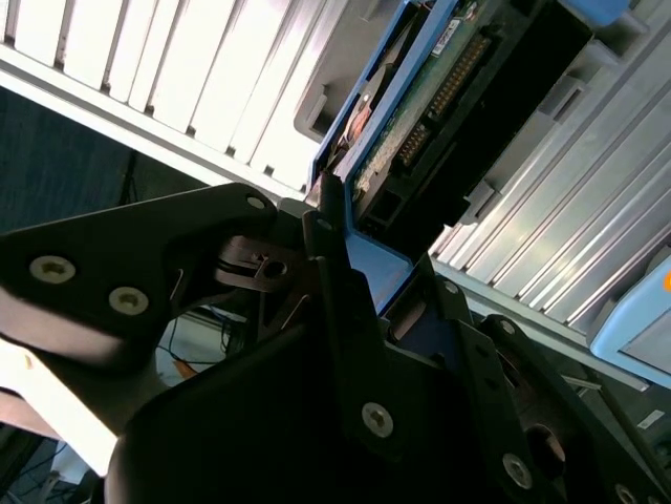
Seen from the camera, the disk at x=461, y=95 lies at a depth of 12.0 cm.
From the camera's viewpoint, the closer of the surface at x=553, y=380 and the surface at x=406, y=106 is the surface at x=553, y=380.
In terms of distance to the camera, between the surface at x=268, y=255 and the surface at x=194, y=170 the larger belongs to the surface at x=194, y=170.
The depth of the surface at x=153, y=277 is 7.7 cm.
